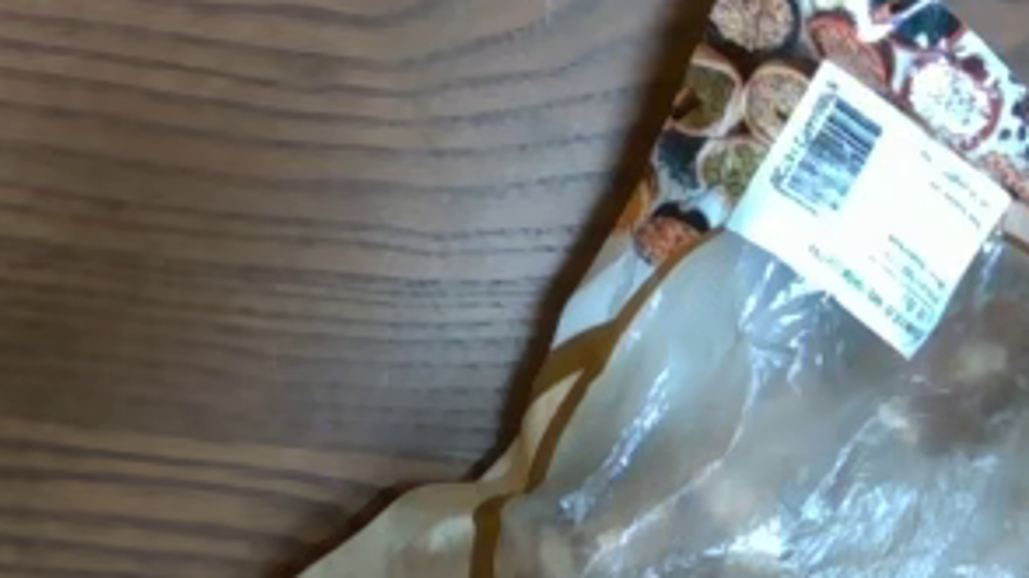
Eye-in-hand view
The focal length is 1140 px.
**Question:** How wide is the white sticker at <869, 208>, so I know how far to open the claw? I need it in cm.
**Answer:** 4.4 centimeters

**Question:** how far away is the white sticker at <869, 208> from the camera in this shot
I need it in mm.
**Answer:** 216 millimeters

